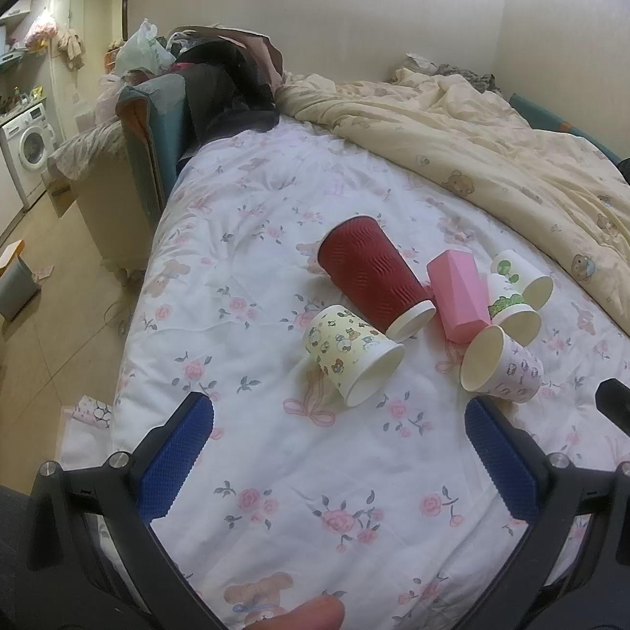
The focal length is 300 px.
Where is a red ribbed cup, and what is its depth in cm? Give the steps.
Pixel: (359, 257)
Opposite edges: (343, 292), (397, 251)
Size in the image = √((397 − 343)² + (292 − 251)²) = 68 px
True size ≈ 7.2 cm
Distance from the camera = focal length × true size / size in the image = 300 × 7.2 / 68 = 31.8 cm
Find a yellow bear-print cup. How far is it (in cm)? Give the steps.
Pixel: (356, 357)
Opposite edges: (330, 380), (368, 323)
Size in the image = √((368 − 330)² + (380 − 323)²) = 69 px
True size ≈ 5.7 cm
Distance from the camera = focal length × true size / size in the image = 300 × 5.7 / 69 = 24.8 cm
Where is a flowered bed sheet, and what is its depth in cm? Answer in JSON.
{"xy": [375, 504], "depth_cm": 20.3}
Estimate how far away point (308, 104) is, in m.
0.732
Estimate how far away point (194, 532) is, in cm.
15.4
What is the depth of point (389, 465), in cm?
22.9
